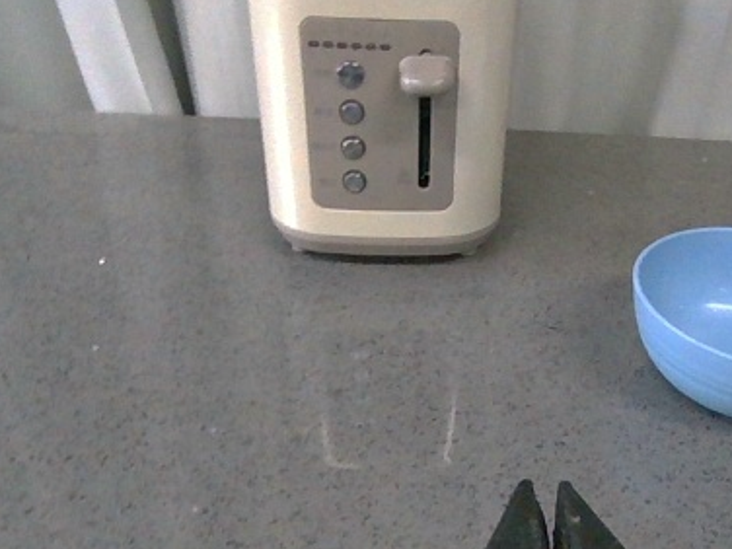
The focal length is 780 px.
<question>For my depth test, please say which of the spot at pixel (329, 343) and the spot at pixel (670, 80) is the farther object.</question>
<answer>The spot at pixel (670, 80) sits farther back.</answer>
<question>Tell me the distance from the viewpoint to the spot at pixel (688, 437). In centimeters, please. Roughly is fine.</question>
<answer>It's roughly 36 centimeters from the lens.</answer>
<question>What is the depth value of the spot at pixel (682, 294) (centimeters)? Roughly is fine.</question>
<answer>It's roughly 42 centimeters from the lens.</answer>
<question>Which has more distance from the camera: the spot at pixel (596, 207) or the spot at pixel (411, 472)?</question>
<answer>The spot at pixel (596, 207) is the farther one.</answer>
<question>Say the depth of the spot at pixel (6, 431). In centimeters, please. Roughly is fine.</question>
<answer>That's 38 centimeters.</answer>
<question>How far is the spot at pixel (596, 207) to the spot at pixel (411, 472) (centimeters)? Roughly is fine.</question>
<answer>Looks like 31 centimeters.</answer>
